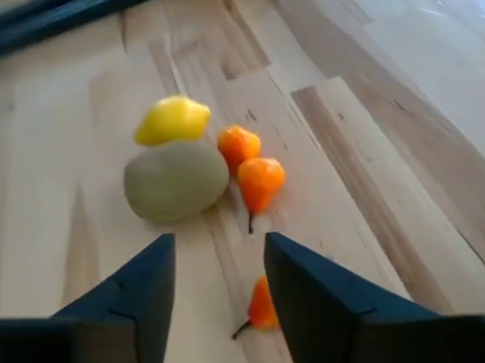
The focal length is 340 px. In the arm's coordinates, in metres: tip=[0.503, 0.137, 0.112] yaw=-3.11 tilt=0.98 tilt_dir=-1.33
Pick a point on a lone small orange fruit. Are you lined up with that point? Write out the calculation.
Lone small orange fruit: pixel (262, 302)
Going straight down, the gripper lands at: (265, 313)
Offset right in the picture ≈ -0.001 m
Offset up in the picture ≈ 0.006 m
Picture right, in the arm's axes = (cos(yaw), sin(yaw)) = (cos(-3.11), sin(-3.11)) = (-1.000, -0.032)
Picture up, in the arm's axes = (-sin(yaw), cos(yaw)) = (0.032, -1.000)
Move = offset right · picture right + offset up · picture up = -0.001 · (-1.000, -0.032) + 0.006 · (0.032, -1.000) = (0.001, -0.006) m
New position = tip + move = (0.503, 0.137) + (0.001, -0.006) = (0.504, 0.131) m
Length of the move = √(0.001² + (-0.006)²) = 0.006 m
Lined up (within 0.02 m)? 0.006 < 0.02, so yes
